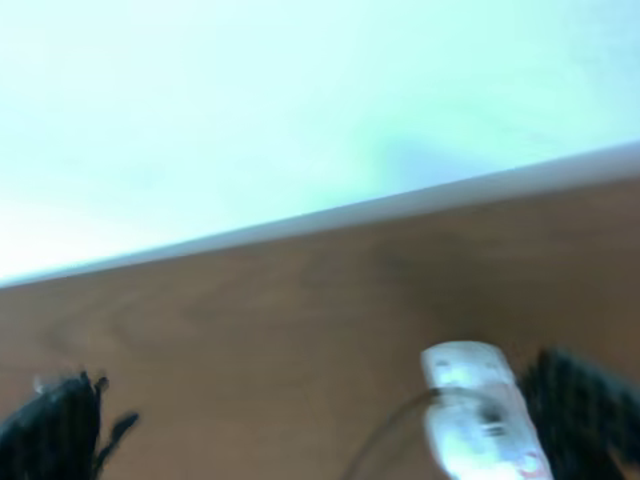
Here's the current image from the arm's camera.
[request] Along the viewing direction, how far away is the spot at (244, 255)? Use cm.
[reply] 54.3 cm
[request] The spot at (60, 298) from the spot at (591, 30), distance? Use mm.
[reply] 668 mm
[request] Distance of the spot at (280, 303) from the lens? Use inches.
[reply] 19.4 in
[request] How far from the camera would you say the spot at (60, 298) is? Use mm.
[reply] 557 mm
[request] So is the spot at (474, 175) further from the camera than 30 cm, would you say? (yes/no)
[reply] yes
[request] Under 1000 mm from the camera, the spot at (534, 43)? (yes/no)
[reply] yes
